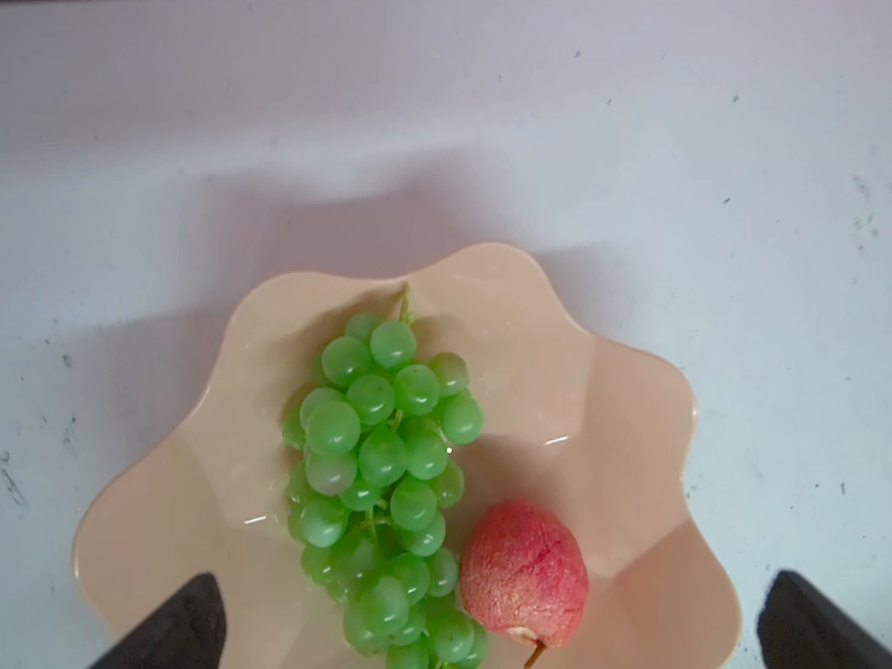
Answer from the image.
[request] Which way in the frame, right or left, does the fruit bowl at x=589, y=405 need to be nudged to align with the gripper?
[reply] Left
[request] For reaching the fruit bowl at x=589, y=405, does the small red apple go up or down in the picture?
[reply] Up
[request] In this photo, is the gripper on the left or the right side of the small red apple?
[reply] Left
